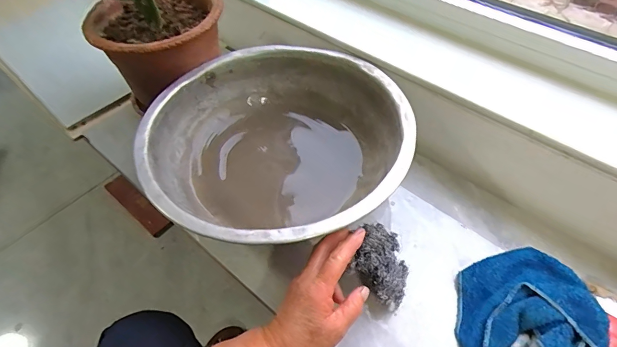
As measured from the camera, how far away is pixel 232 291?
0.964 meters

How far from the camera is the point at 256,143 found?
615 mm

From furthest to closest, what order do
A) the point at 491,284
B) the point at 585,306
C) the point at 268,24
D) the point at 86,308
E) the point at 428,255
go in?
the point at 86,308 > the point at 268,24 > the point at 428,255 > the point at 491,284 > the point at 585,306

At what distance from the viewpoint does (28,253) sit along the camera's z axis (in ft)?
3.992

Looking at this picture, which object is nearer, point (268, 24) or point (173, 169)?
point (173, 169)

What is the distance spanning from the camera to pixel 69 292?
1097 millimetres

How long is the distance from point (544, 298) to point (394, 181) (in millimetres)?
204

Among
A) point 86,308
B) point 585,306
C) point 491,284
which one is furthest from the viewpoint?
point 86,308

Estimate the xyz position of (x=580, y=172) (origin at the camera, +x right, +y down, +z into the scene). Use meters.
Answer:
(0.367, -0.002, 0.514)

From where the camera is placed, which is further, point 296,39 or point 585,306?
point 296,39

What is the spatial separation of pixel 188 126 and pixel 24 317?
2.850 feet

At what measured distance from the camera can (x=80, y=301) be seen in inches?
42.61

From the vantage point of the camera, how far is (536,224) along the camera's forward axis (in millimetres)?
537

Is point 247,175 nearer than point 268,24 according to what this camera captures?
Yes

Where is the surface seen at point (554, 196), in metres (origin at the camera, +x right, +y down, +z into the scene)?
(0.346, 0.033, 0.537)

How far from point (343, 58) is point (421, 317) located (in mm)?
390

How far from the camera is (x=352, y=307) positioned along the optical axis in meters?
0.392

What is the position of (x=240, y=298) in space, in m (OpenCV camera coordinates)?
(-0.172, 0.314, 0.960)

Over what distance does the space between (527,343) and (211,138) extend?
513mm

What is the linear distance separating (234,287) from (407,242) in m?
0.588

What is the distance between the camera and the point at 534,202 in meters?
0.550

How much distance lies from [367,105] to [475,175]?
0.197 m

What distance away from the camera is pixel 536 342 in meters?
0.405
